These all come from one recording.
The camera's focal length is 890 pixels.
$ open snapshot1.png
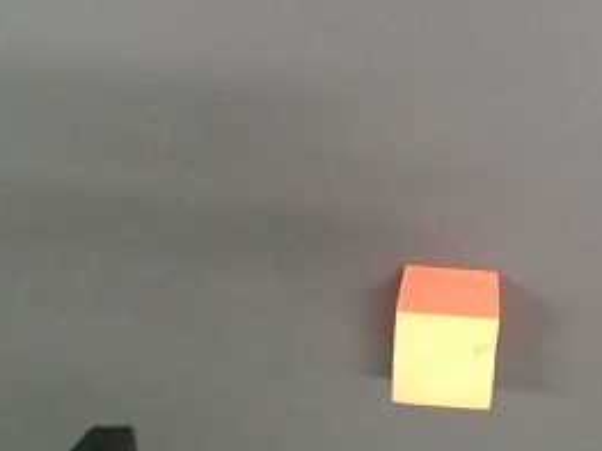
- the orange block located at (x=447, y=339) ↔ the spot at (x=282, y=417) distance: 16.1 cm
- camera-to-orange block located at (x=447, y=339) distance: 52.1 cm
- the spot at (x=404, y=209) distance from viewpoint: 55.5 cm
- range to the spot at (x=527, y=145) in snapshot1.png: 52.3 cm
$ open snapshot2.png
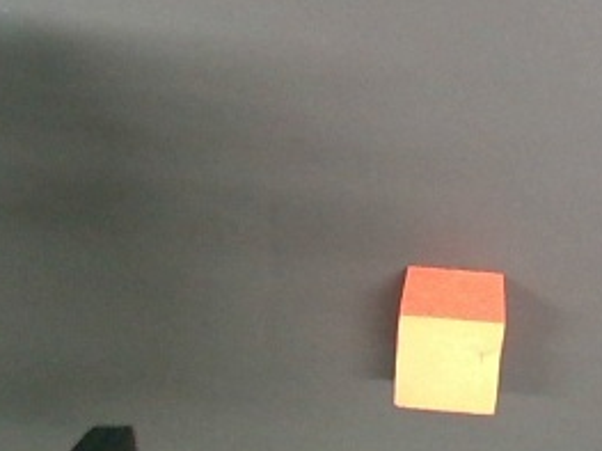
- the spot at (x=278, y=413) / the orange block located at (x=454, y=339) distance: 16.2 cm
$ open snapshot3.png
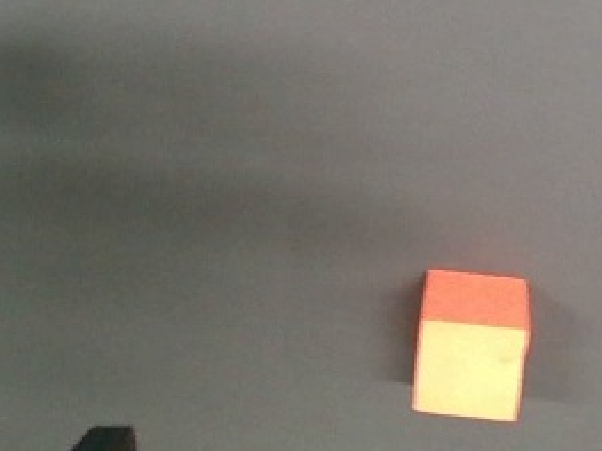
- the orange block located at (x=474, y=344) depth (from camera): 50.3 cm
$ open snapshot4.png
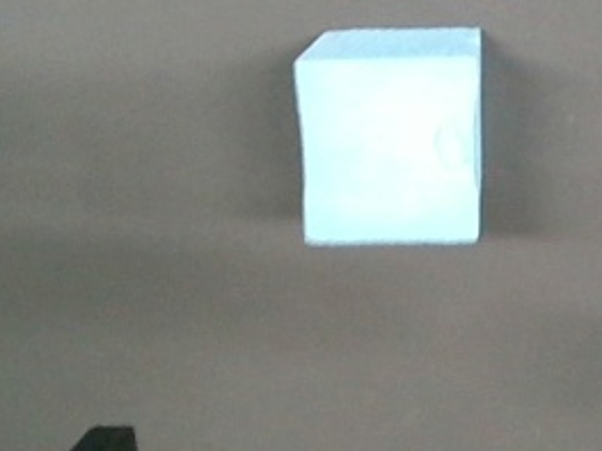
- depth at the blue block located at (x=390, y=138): 28.1 cm
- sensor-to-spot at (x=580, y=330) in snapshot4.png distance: 35.8 cm
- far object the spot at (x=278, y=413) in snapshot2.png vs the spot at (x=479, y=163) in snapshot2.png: the spot at (x=278, y=413) in snapshot2.png
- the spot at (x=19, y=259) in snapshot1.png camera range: 62.2 cm
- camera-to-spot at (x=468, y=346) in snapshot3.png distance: 50.4 cm
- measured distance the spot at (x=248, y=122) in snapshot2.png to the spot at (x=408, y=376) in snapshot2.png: 17.8 cm
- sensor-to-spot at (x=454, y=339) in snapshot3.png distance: 50.5 cm
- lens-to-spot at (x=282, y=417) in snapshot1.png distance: 63.2 cm
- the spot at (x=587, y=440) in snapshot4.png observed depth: 37.6 cm
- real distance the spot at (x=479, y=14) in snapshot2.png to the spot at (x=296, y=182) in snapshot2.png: 15.1 cm
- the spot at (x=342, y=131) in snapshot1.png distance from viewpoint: 54.2 cm
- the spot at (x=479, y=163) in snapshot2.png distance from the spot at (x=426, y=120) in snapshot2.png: 4.1 cm
